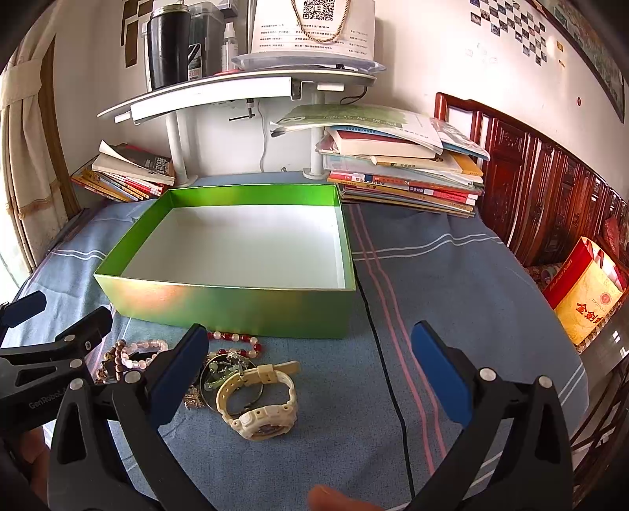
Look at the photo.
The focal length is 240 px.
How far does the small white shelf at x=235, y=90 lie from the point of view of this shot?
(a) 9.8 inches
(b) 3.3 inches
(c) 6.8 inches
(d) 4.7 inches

(a)

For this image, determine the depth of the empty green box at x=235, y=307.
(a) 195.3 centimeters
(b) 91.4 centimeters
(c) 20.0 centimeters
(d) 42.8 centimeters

(c)

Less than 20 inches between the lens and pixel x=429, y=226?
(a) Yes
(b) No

(a)

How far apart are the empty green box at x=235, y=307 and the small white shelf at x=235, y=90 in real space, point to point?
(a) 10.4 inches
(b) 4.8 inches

(a)

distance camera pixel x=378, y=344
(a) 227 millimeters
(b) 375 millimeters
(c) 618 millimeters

(a)

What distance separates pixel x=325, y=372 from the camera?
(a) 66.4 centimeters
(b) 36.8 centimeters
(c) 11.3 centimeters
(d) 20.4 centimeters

(d)

